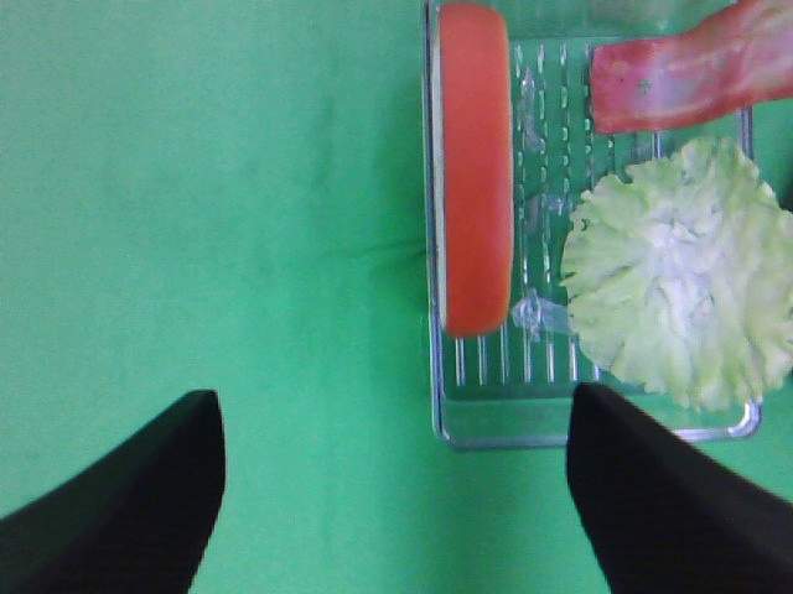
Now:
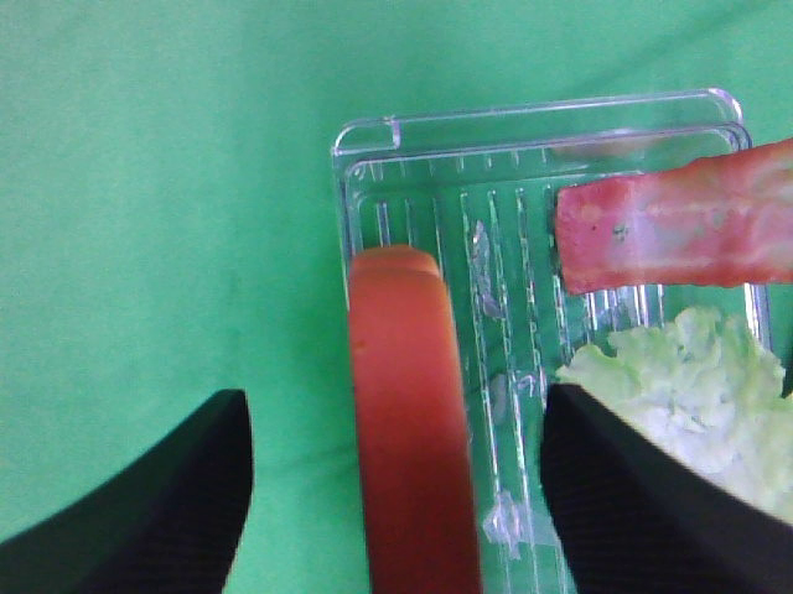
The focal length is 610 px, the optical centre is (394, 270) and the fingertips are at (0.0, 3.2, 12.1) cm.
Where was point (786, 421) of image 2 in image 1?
[757, 211]
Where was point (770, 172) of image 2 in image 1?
[758, 12]
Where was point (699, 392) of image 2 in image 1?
[695, 208]
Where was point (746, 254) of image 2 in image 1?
[738, 83]
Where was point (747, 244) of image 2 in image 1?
[739, 75]
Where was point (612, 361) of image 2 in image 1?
[627, 187]
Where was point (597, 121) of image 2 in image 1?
out of view
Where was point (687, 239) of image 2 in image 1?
[695, 86]
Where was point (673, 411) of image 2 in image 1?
[674, 226]
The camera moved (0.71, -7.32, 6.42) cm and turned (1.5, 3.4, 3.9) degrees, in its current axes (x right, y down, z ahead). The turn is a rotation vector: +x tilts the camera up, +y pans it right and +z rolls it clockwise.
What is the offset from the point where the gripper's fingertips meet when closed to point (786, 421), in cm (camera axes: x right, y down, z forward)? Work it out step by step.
Match in image 1: (757, 211)
Lens distortion: small
With the camera's turn undone = (757, 211) rotated by (-1.5, -3.4, -3.9) degrees = (705, 206)
Shift in y = 206 - 421 = -215 px
Pixels from centre = 206 - 270 = -64 px
Depth = (focal length · move down - pixels from centre · move ahead) / shift = (610 · (-7.32) - (-64) · 6.42) / (-215) = (-4465.2 - (-410.88)) / (-215) = -4054.32 / (-215) = 18.9 cm
Right of the camera ≈ 12.0 cm
Down from the camera ≈ 4.6 cm
Offset = (right, down, depth) - fingertips = (12.0, 4.6, 18.9) - (0.0, 3.2, 12.1) = (12.0, 1.4, 6.8) cm
Between the fingers? no
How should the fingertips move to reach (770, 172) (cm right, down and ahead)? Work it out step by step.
Match in image 1: (758, 12)
Lens distortion: small
With the camera's turn undone = (758, 12) rotated by (-1.5, -3.4, -3.9) degrees = (690, 17)
Shift in y = 17 - 172 = -155 px
Pixels from centre = 17 - 270 = -253 px
Depth = (focal length · move down - pixels from centre · move ahead) / shift = (610 · (-7.32) - (-253) · 6.42) / (-155) = (-4465.2 - (-1624.26)) / (-155) = -2840.94 / (-155) = 18.3 cm
Right of the camera ≈ 11.1 cm
Down from the camera ≈ -2.9 cm
Offset = (right, down, depth) - fingertips = (11.1, -2.9, 18.3) - (0.0, 3.2, 12.1) = (11.1, -6.1, 6.2) cm
Between the fingers? no
